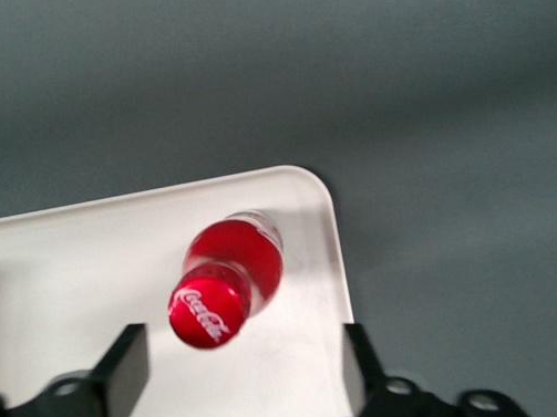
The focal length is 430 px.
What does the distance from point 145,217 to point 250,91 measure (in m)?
0.127

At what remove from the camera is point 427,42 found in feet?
1.079

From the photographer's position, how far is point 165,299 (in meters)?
0.330

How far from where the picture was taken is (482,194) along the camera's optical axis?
0.333m

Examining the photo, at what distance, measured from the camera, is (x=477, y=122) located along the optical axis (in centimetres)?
33.1

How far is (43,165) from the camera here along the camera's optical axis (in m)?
0.326

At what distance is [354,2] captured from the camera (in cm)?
32.7

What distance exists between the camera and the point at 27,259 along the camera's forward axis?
32.9 cm

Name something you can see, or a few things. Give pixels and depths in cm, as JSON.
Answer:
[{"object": "tray", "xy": [74, 260], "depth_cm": 32.9}, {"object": "bottle", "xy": [223, 283], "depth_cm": 15.8}]

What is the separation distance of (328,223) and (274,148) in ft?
0.234

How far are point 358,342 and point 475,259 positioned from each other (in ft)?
0.799

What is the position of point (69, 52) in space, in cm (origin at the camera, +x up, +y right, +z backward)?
(12.3, -16.4, -32.4)

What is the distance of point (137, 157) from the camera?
1.073 ft

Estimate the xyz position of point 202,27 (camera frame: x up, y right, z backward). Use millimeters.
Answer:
(142, -60, -325)

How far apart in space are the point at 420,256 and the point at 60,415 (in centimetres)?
28.7
